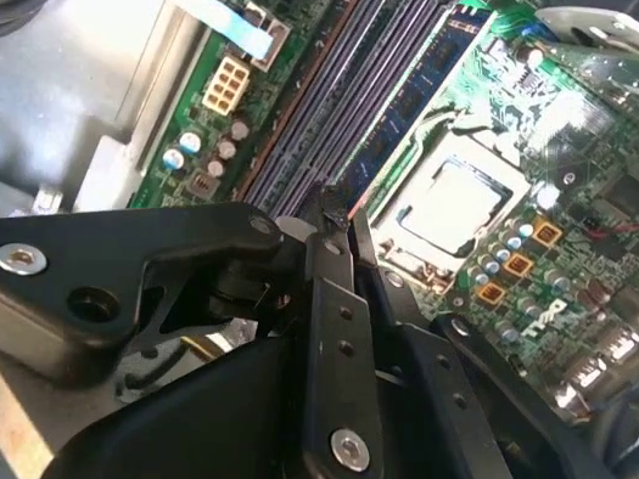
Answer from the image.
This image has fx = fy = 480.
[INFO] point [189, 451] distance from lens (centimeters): 6
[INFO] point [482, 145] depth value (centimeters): 20
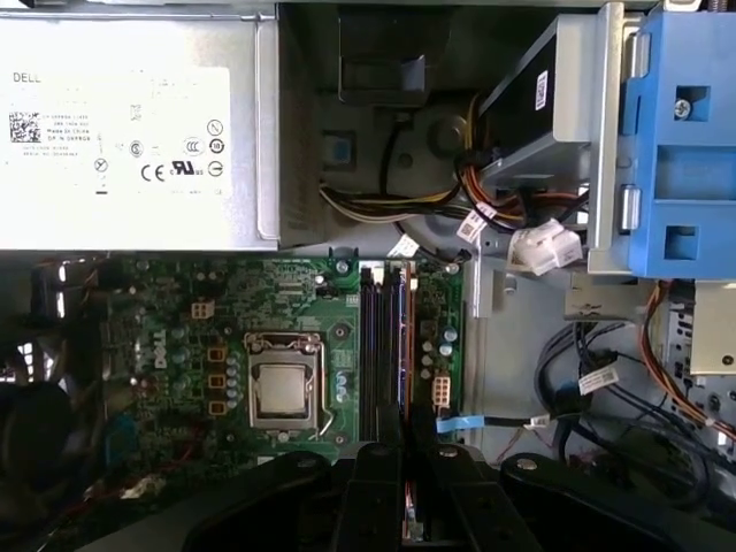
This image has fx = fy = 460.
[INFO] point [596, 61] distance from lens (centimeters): 15
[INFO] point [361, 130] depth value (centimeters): 30
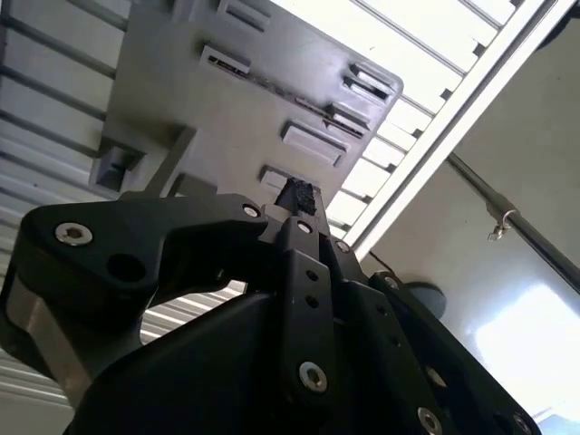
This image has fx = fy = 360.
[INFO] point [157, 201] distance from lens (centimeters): 9
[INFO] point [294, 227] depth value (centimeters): 12
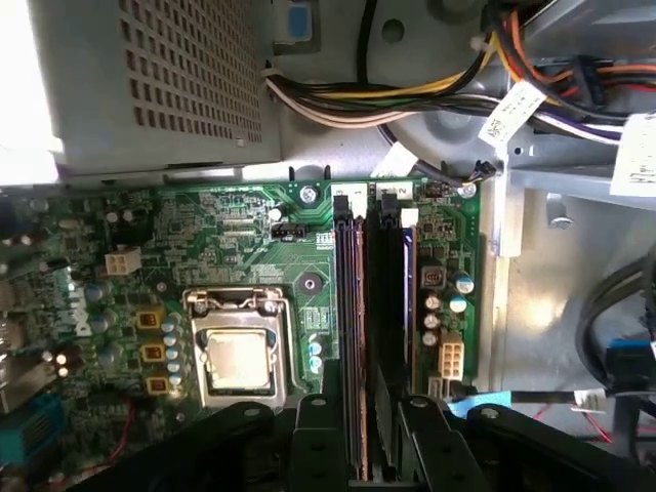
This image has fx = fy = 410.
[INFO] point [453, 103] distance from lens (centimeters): 17
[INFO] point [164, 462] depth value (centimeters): 8
